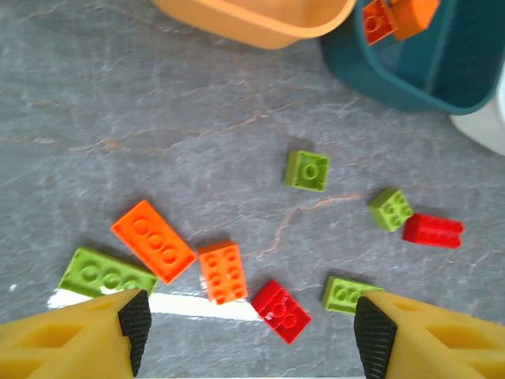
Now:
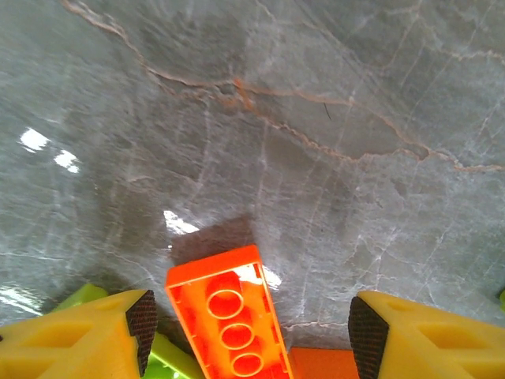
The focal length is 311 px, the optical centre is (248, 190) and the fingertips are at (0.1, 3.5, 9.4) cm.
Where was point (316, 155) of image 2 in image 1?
[151, 153]
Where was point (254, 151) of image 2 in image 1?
[125, 162]
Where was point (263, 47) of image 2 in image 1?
[108, 124]
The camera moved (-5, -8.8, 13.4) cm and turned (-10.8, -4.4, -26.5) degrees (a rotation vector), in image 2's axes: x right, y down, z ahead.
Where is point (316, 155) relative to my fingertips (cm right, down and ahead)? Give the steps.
In image 1: (151, 153)
Lens distortion: small
With the camera's turn undone = (151, 153) rotated by (10.8, 4.4, 26.5) degrees = (213, 59)
Parallax in x = 213 - 316 = -103 px
Pixels from centre = 213 - 248 = -35 px
Depth = (focal length * move right - pixels from centre * move ahead) / parallax = (311 * (-5) - (-35) * 13.4) / (-103) = (-1555 - (-469)) / (-103) = -1086 / (-103) = 10.5 cm
Right of the camera = (x - centre x) * depth / focal length = (316 - 248) * 10.5 / 311 = 2.3 cm
Down from the camera = (y - centre y) * depth / focal length = (155 - 190) * 10.5 / 311 = -1.2 cm
From the fingertips = (right, down, depth) - fingertips = (2.3, -1.2, 10.5) - (0.1, 3.5, 9.4) = (2.2, -4.7, 1.1) cm
Would closing now pinch that exact spot? no
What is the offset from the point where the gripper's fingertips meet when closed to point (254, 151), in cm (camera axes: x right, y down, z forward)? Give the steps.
In image 1: (125, 162)
Lens distortion: small
With the camera's turn undone = (125, 162) rotated by (10.8, 4.4, 26.5) degrees = (185, 56)
Parallax in y = 56 - 151 = -95 px
Pixels from centre = 56 - 190 = -134 px
Depth = (focal length * move down - pixels from centre * move ahead) / parallax = (311 * (-8.8) - (-134) * 13.4) / (-95) = (-2736.8 - (-1795.6)) / (-95) = -941.2 / (-95) = 9.9 cm
Right of the camera = (x - centre x) * depth / focal length = (254 - 248) * 9.9 / 311 = 0.2 cm
Down from the camera = (y - centre y) * depth / focal length = (151 - 190) * 9.9 / 311 = -1.2 cm
From the fingertips = (right, down, depth) - fingertips = (0.2, -1.2, 9.9) - (0.1, 3.5, 9.4) = (0.1, -4.7, 0.5) cm
Would closing now pinch that exact spot? no
